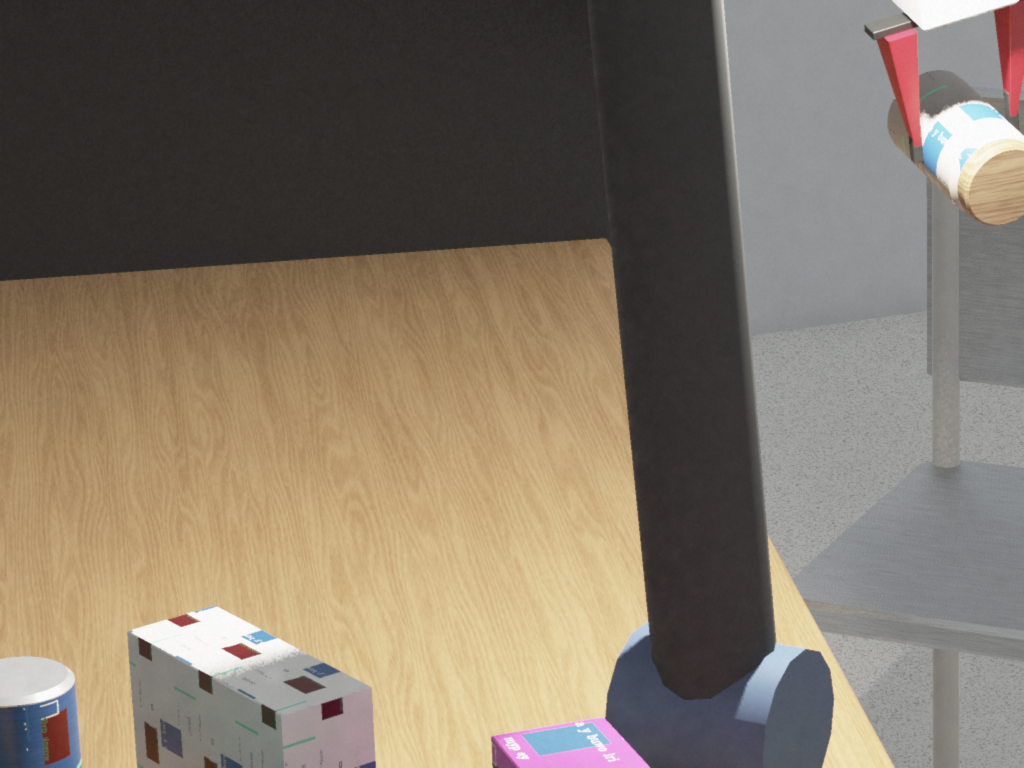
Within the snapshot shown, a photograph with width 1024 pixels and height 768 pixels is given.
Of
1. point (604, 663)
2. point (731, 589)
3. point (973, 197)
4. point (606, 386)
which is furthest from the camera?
point (606, 386)

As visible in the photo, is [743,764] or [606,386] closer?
[743,764]

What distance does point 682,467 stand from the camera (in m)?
2.220

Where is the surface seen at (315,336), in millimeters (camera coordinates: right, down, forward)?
(-177, -43, 3412)

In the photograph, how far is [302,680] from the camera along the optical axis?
6.990 ft

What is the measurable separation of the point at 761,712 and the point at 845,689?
0.352 metres

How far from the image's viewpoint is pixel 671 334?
2184 millimetres

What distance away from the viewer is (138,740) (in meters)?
2.229

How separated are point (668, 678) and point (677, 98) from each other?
0.380m

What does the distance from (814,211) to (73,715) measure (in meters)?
3.446

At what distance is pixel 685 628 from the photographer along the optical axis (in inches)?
89.33

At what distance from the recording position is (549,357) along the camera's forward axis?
333.0 cm

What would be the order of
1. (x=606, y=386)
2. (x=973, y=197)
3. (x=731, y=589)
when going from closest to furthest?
(x=731, y=589) < (x=973, y=197) < (x=606, y=386)

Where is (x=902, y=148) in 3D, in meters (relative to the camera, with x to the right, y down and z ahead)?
(0.266, -0.160, 2.582)

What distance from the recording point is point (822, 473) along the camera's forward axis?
5.168 m

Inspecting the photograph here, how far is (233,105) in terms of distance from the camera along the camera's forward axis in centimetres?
358.8

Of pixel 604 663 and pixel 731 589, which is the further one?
pixel 604 663

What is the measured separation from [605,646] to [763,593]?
0.435 m

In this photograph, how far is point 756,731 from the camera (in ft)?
7.438

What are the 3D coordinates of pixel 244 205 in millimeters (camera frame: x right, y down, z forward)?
(-255, -170, 3620)

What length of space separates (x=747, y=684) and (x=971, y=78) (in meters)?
3.576

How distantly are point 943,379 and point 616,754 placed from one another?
180.6 cm
